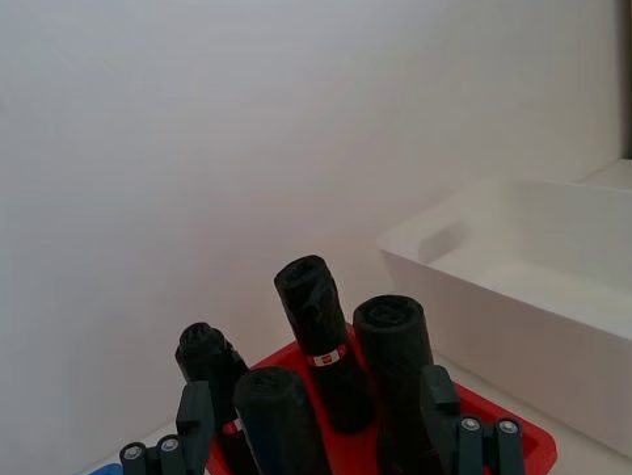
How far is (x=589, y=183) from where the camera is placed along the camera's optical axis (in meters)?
0.820

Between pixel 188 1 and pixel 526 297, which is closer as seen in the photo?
pixel 188 1

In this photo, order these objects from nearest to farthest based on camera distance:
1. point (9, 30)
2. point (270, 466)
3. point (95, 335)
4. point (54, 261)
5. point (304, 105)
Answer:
point (270, 466) → point (9, 30) → point (54, 261) → point (95, 335) → point (304, 105)

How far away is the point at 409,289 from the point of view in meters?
0.509

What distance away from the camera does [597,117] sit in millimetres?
825

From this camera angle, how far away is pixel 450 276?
0.438 metres

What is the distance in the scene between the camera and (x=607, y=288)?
537 mm

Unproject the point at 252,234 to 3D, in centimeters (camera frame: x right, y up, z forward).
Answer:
(-6.8, 0.4, 54.9)

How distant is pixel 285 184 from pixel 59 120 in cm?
22.9

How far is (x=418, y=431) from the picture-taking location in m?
0.336

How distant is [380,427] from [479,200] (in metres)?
0.326

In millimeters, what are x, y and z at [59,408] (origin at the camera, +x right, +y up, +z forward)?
(-241, -161, 479)

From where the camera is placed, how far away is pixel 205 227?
1.705 ft

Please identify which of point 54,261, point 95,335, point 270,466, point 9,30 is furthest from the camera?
point 95,335

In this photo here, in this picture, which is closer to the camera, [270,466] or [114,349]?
[270,466]

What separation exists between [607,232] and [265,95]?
0.366 meters

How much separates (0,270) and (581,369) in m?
0.461

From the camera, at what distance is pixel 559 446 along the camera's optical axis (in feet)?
1.323

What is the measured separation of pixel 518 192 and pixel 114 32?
1.469 ft

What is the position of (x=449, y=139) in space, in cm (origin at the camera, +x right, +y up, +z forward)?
(17.0, 12.6, 66.7)

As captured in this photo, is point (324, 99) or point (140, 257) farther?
point (324, 99)

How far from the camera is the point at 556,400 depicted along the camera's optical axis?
40.6 centimetres

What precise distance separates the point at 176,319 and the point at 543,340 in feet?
1.109
